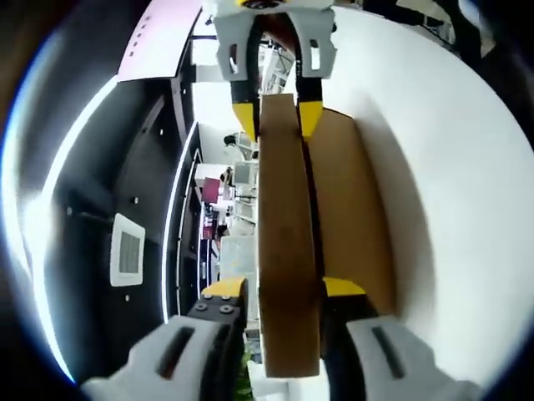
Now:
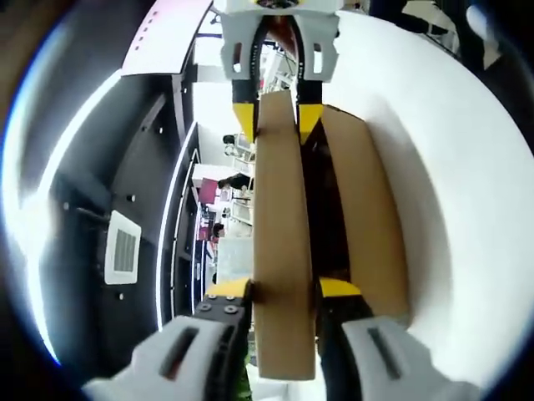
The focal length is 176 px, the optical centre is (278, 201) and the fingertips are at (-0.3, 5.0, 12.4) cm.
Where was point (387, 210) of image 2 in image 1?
[374, 208]
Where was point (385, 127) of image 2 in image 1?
[371, 125]
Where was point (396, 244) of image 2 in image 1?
[381, 243]
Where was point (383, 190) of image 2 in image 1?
[370, 189]
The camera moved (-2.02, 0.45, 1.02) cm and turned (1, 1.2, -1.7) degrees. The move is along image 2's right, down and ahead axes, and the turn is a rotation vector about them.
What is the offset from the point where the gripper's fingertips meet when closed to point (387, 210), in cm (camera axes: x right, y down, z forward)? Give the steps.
In image 1: (374, 208)
Lens distortion: too large to triangulate
Estimated depth ≈ 16.8 cm
Right of the camera ≈ 12.1 cm
Down from the camera ≈ 0.9 cm
From the fingertips = (right, down, depth) - fingertips = (12.1, 0.9, 16.8) - (-0.3, 5.0, 12.4) = (12.4, -4.1, 4.4) cm
Would closing now pinch that exact spot? no
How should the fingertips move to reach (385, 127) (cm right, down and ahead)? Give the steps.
In image 1: (371, 125)
Lens distortion: too large to triangulate
Estimated depth ≈ 19.1 cm
Right of the camera ≈ 14.5 cm
Down from the camera ≈ -10.1 cm
From the fingertips = (right, down, depth) - fingertips = (14.5, -10.1, 19.1) - (-0.3, 5.0, 12.4) = (14.8, -15.1, 6.7) cm
Would closing now pinch that exact spot? no
